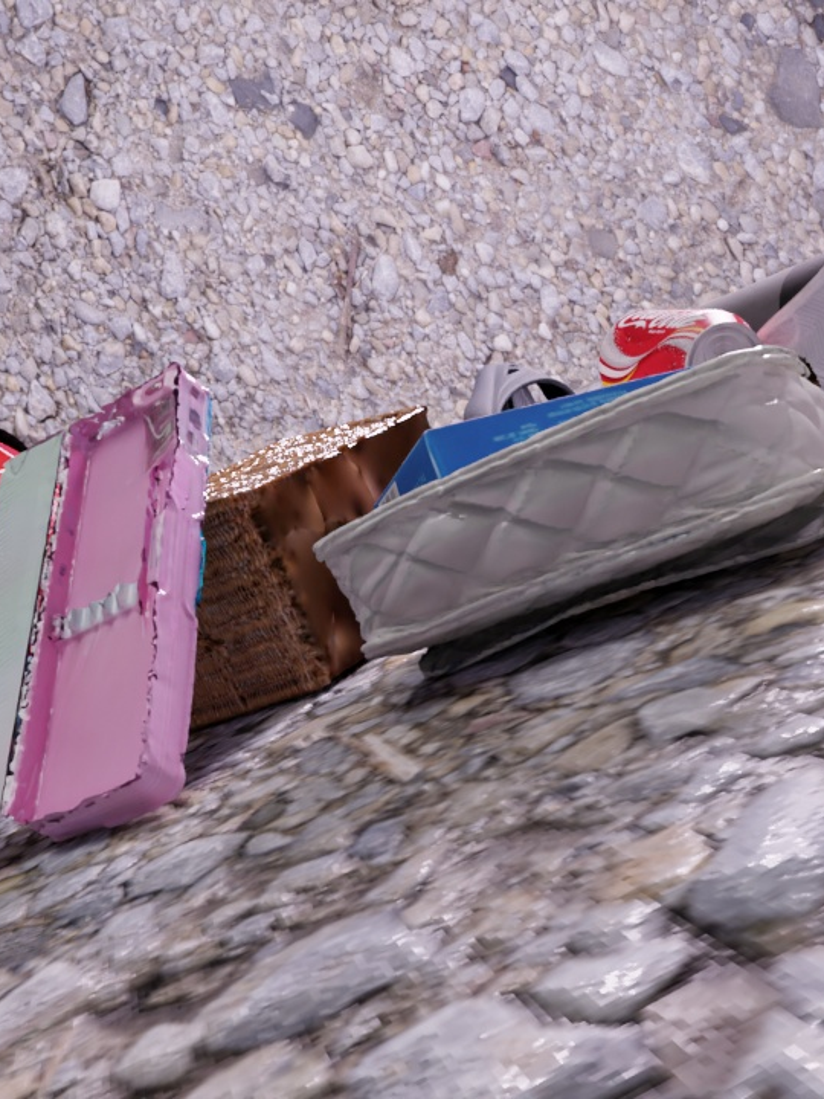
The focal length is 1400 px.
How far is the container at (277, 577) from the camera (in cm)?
75.4
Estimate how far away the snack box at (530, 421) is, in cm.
66.8
